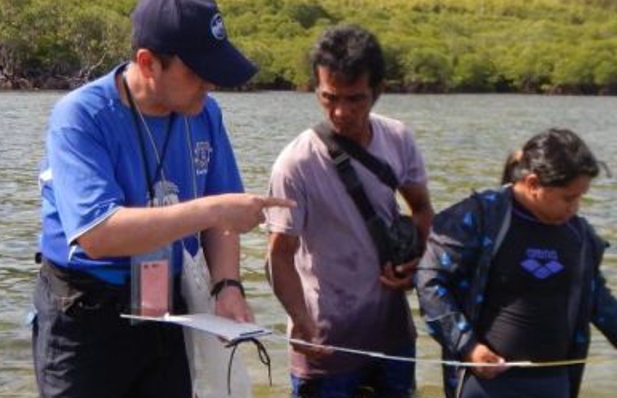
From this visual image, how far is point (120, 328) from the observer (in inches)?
154

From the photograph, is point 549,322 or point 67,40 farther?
point 67,40

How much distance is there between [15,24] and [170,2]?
75830 mm

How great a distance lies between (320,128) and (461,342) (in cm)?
121

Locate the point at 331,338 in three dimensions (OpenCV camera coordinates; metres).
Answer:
(0.12, 0.70, 4.91)

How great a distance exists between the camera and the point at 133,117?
12.3 feet

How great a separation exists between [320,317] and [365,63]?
133 centimetres

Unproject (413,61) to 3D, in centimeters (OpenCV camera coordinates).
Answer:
(862, -1130, 7939)

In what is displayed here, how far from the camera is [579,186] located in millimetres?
4302

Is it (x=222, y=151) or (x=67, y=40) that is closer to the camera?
(x=222, y=151)

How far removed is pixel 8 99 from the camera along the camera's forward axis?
187 feet

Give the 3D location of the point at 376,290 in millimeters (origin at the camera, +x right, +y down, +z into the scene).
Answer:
(342, 456, 4864)

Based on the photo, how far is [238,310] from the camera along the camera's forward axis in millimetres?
4065

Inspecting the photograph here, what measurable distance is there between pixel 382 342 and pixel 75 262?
5.98 ft

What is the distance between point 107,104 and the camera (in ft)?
12.0

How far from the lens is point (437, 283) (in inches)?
181

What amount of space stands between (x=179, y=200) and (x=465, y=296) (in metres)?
1.56

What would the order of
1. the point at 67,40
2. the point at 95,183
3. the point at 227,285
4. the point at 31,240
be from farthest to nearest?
the point at 67,40 → the point at 31,240 → the point at 227,285 → the point at 95,183

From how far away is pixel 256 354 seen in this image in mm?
8231

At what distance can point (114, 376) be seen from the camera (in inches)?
156

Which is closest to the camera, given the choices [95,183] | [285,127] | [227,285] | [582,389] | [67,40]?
[95,183]

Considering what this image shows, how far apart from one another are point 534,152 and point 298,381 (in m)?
1.74

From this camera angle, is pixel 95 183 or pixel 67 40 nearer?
pixel 95 183
